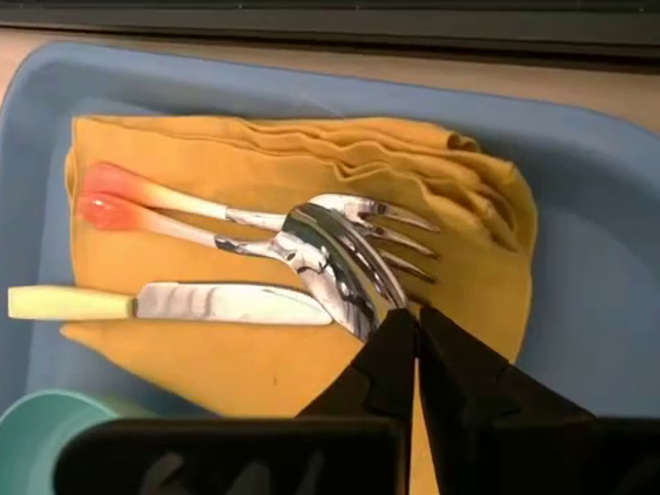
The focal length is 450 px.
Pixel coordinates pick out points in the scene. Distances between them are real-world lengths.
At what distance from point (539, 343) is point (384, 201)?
57 mm

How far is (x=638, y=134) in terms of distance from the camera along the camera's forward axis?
8.5 cm

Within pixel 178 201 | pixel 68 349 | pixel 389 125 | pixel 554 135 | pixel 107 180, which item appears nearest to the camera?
pixel 554 135

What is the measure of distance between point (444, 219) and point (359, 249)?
0.028m

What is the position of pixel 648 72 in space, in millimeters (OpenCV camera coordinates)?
(76, -42, 99)

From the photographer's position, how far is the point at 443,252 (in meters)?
0.118

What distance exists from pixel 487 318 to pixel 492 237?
0.072ft

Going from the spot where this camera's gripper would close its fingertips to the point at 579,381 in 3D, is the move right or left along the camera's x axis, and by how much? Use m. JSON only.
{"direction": "right", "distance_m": 0.044}

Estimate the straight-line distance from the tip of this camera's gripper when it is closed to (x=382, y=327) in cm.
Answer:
1.9

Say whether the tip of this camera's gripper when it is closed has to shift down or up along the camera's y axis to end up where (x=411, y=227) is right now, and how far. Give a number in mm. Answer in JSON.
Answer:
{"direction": "up", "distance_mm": 25}

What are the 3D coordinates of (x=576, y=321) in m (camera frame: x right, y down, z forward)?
(0.064, 0.019, 0.108)

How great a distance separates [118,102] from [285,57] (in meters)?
0.099

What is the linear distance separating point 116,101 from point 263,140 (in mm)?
109

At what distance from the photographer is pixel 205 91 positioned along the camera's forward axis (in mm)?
161

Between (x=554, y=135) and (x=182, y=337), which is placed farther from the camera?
(x=182, y=337)

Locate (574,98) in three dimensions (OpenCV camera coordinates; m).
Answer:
(0.063, -0.039, 0.109)

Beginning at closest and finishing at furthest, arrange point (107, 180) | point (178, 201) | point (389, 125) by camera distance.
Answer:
point (389, 125)
point (178, 201)
point (107, 180)

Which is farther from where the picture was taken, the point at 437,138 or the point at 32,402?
the point at 32,402

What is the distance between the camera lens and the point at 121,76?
18.8cm

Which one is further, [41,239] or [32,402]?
[41,239]

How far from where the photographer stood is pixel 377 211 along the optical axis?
0.126 metres

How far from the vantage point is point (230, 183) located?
6.50 inches

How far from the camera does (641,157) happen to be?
0.278 feet

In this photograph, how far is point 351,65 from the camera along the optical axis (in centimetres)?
14.8

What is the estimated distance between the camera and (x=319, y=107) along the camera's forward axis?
13.2 cm

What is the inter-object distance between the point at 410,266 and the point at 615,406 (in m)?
0.062

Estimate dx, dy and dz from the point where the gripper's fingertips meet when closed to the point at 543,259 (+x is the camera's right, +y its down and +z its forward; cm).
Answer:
(3.7, -1.6, 0.6)
